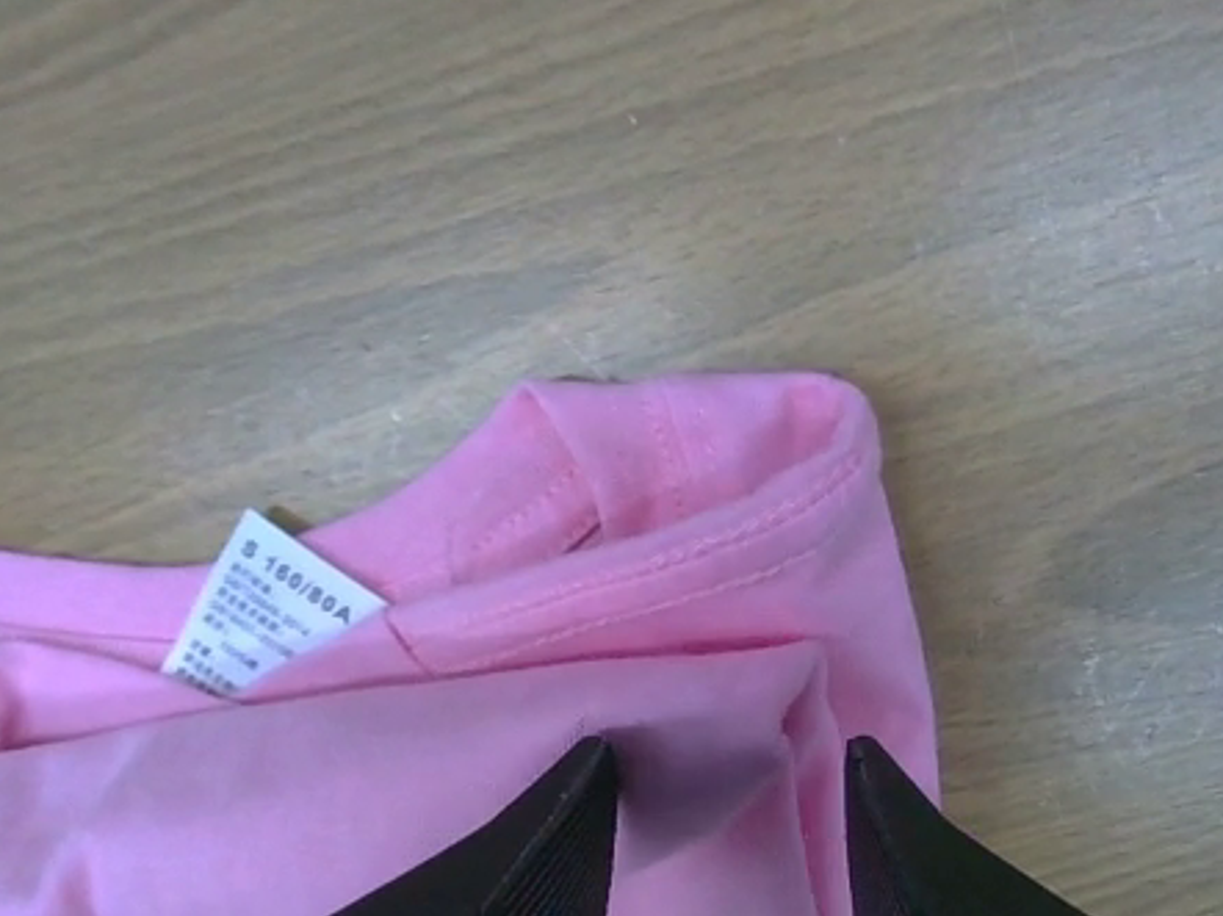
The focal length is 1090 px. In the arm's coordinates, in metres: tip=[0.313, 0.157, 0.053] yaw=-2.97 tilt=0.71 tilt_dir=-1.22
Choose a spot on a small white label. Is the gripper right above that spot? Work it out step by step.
Small white label: pixel (272, 601)
Spot straight below the gripper: (742, 736)
Gap right in the picture ~ -0.084 m
Gap up in the picture ~ 0.017 m
Picture right, in the arm's axes = (cos(yaw), sin(yaw)) = (cos(-2.97), sin(-2.97)) = (-0.985, -0.171)
Picture up, in the arm's axes = (-sin(yaw), cos(yaw)) = (0.171, -0.985)
Move = gap right * picture right + gap up * picture up = -0.084 * (-0.985, -0.171) + 0.017 * (0.171, -0.985) = (0.086, -0.002) m
Goal = tip + move = (0.313, 0.157) + (0.086, -0.002) = (0.399, 0.155) m
Distance to move = sqrt(0.086**2 + (-0.002)**2) = 0.086 m
Lined up (within 0.02 m)? 0.086 >= 0.02, so no
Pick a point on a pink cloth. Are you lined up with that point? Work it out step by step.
Pink cloth: pixel (646, 563)
Spot straight below the gripper: (742, 736)
Gap right in the picture ~ -0.014 m
Gap up in the picture ~ 0.026 m
Picture right, in the arm's axes = (cos(yaw), sin(yaw)) = (cos(-2.97), sin(-2.97)) = (-0.985, -0.171)
Picture up, in the arm's axes = (-sin(yaw), cos(yaw)) = (0.171, -0.985)
Move = gap right * picture right + gap up * picture up = -0.014 * (-0.985, -0.171) + 0.026 * (0.171, -0.985) = (0.018, -0.023) m
Goal = tip + move = (0.313, 0.157) + (0.018, -0.023) = (0.331, 0.134) m
Distance to move = sqrt(0.018**2 + (-0.023)**2) = 0.029 m
Lined up (within 0.02 m)? 0.029 >= 0.02, so no
